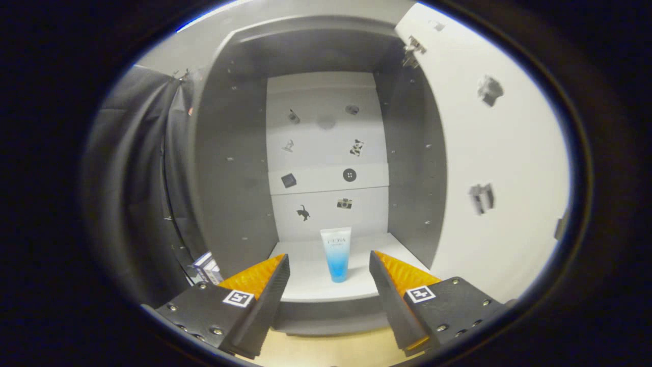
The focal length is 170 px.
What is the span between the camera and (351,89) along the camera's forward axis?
0.42 meters

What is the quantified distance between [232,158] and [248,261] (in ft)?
0.71

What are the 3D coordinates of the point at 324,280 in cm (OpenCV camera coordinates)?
(-1.2, 19.9, 27.7)

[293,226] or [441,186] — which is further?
[293,226]

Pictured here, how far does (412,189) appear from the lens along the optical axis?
0.33 metres

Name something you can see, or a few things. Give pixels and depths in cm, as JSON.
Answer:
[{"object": "small box", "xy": [209, 268], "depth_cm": 37.3}]

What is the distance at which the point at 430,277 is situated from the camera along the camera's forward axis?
0.08m

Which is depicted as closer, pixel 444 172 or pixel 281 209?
pixel 444 172

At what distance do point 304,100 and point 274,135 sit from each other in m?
0.15

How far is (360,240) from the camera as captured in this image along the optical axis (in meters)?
0.44

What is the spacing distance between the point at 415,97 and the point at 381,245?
39.9cm

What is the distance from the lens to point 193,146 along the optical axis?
0.15m

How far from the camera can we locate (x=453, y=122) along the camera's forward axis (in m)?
0.17

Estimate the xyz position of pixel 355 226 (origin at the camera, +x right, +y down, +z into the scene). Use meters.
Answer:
(0.073, 0.120, 0.465)

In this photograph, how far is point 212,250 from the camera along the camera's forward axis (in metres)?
0.17

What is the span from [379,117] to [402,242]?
16.05 inches

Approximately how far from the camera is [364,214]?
46.2 centimetres

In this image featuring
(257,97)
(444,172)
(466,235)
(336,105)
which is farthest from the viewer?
(336,105)
